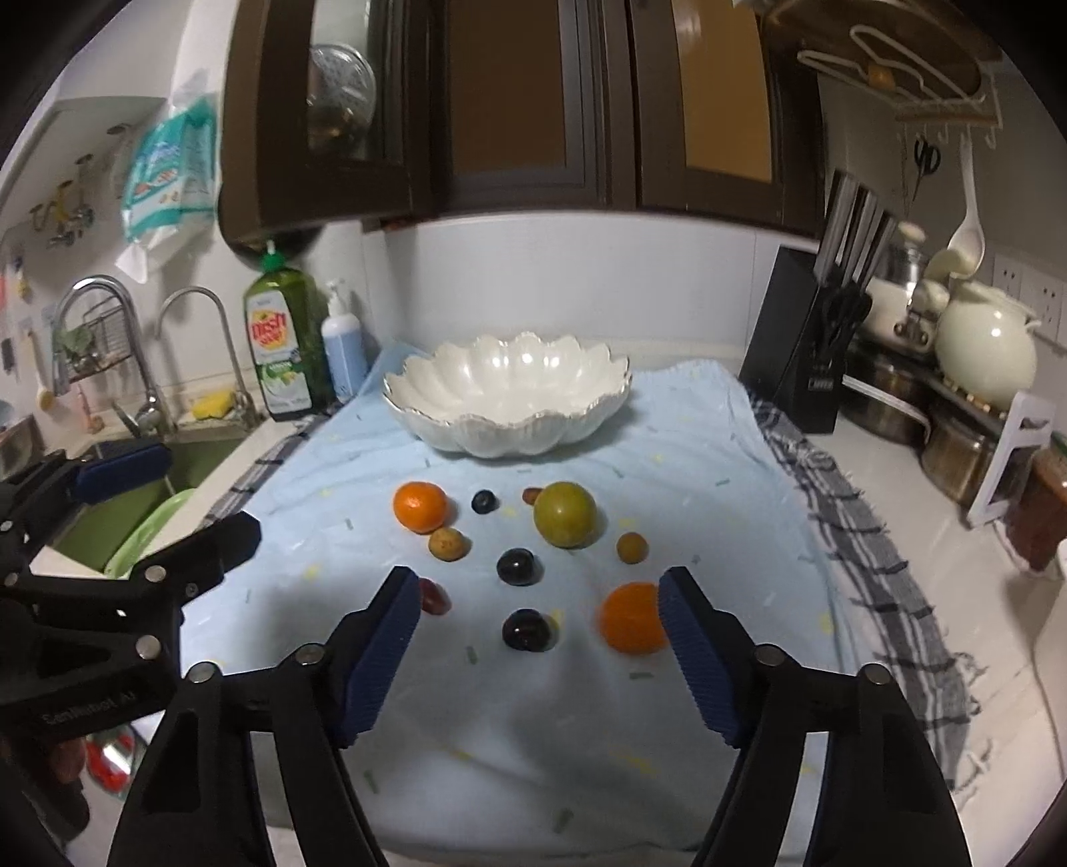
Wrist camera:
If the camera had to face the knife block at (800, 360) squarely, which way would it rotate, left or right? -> Right.
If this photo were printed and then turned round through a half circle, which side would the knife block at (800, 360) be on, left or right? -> Left.
